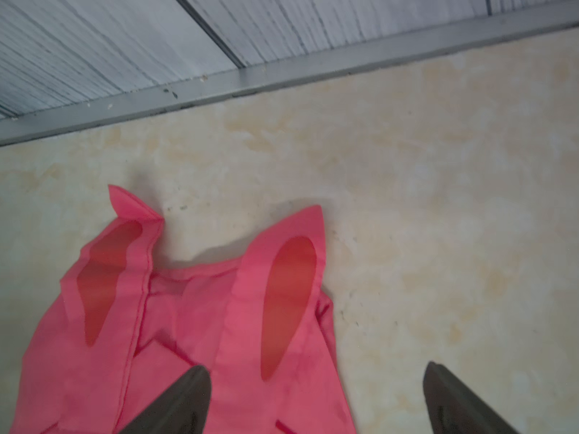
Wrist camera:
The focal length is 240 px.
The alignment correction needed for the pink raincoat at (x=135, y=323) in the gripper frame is 14 cm to the left and 6 cm down.
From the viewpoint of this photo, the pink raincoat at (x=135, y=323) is 19 cm away.
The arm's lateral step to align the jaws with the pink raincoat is 14 cm to the left.
